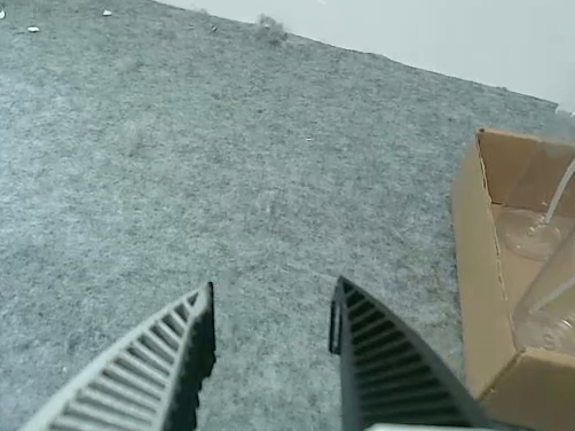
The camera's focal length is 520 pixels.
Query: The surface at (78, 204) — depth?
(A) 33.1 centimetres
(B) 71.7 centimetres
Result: (A) 33.1 centimetres
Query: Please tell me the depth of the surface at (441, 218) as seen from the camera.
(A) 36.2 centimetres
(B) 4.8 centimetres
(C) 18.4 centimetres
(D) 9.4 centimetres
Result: (A) 36.2 centimetres
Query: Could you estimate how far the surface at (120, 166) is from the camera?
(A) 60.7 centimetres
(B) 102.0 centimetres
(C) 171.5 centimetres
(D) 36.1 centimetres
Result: (D) 36.1 centimetres
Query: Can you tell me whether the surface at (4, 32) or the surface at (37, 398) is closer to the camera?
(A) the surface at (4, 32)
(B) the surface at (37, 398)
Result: (B) the surface at (37, 398)
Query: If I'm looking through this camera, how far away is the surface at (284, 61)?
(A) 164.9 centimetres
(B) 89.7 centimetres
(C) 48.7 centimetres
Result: (C) 48.7 centimetres
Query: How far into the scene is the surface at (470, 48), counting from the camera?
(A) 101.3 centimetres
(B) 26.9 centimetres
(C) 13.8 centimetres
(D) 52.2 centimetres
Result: (D) 52.2 centimetres
